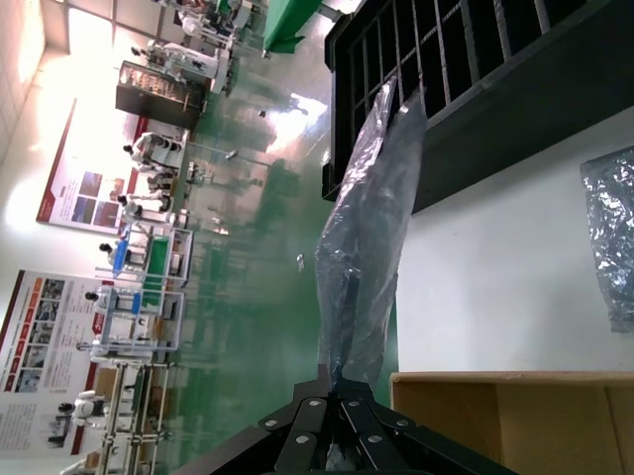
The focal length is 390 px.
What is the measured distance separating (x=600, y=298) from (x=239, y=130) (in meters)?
5.242

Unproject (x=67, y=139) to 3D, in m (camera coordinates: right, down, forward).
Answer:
(-4.475, -1.756, 6.987)

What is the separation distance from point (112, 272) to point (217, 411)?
356.9 centimetres

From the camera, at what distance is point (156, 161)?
4507mm

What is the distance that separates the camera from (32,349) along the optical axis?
6125mm

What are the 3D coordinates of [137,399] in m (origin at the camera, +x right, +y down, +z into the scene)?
(-2.621, 2.424, 5.703)

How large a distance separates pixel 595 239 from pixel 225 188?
529.5cm

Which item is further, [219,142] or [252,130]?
[219,142]

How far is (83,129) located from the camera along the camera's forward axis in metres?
7.119

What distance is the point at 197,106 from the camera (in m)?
7.142

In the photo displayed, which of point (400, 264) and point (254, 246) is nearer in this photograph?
point (400, 264)

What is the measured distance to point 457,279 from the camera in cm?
54.2

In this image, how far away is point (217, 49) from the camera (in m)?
6.147

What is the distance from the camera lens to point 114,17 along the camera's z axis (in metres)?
6.661

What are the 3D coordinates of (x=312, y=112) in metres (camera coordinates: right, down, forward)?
(-0.015, -0.989, 3.114)

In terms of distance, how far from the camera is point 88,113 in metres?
7.196

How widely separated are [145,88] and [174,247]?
9.488 feet

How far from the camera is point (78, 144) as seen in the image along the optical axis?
23.091ft

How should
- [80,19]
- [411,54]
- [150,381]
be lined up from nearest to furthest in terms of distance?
[411,54] → [150,381] → [80,19]

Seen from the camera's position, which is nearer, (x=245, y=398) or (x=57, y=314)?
(x=245, y=398)

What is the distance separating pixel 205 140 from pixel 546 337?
7.503 metres

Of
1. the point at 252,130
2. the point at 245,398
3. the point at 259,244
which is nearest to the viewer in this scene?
the point at 245,398

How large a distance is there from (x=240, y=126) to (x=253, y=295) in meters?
2.593
